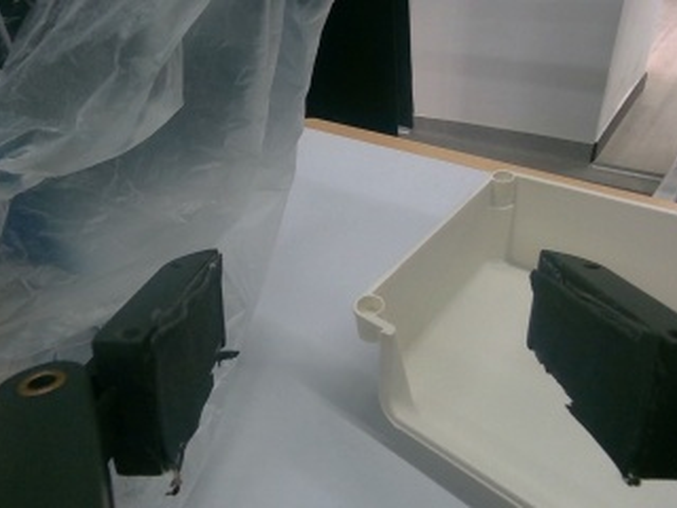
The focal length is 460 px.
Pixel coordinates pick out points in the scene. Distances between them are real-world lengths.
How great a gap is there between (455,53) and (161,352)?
1980mm

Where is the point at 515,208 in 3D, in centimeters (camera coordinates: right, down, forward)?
(14.6, -3.8, 37.9)

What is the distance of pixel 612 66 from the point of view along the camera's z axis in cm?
151.9

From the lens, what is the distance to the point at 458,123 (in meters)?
1.976

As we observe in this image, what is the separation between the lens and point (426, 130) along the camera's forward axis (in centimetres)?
205.9

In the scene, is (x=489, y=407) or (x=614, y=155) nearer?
(x=489, y=407)

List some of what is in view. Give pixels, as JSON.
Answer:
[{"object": "tray", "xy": [568, 244]}, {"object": "bag", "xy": [102, 159]}]

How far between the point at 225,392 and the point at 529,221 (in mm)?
276

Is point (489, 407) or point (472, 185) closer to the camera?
point (489, 407)

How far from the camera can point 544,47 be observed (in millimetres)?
1593

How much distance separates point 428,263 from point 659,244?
0.162 metres

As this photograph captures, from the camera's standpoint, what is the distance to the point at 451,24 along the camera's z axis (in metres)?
1.749

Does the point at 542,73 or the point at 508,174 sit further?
the point at 542,73

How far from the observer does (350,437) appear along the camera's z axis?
0.303m

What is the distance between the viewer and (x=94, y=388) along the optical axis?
0.066m

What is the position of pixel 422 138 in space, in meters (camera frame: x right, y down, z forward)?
(0.368, -0.508, 2.026)

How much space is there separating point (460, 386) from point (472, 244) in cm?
11.6

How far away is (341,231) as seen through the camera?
480mm
